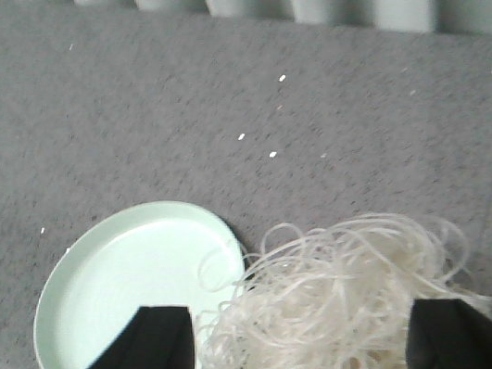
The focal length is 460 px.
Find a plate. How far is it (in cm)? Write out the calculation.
Pixel: (127, 279)
Endpoints: (34, 321), (240, 247)
Size in pixels = sqrt((240 - 34)^2 + (321 - 247)^2) = 219 px
Actual size ≈ 18.3 cm
Distance = focal length * actual size / size in pixels = 460 * 18.3 / 219 = 38.4 cm
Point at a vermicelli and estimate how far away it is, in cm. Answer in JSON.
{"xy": [321, 324], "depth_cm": 26.2}
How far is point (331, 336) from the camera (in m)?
0.256
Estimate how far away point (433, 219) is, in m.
0.391
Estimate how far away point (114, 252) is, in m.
0.435
